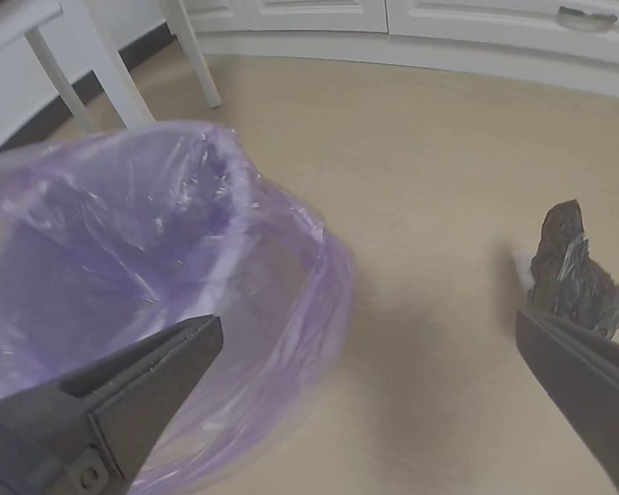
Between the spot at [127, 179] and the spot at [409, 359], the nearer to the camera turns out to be the spot at [127, 179].
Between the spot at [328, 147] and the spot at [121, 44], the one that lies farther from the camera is the spot at [121, 44].
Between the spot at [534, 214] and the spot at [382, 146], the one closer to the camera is the spot at [534, 214].
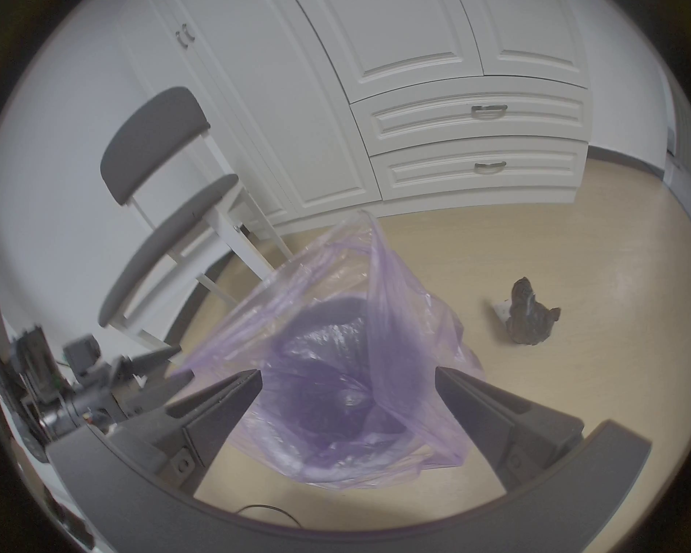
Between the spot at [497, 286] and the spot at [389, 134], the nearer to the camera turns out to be the spot at [497, 286].
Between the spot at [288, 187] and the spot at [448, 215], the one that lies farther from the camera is the spot at [288, 187].
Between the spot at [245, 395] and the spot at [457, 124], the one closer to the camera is the spot at [245, 395].
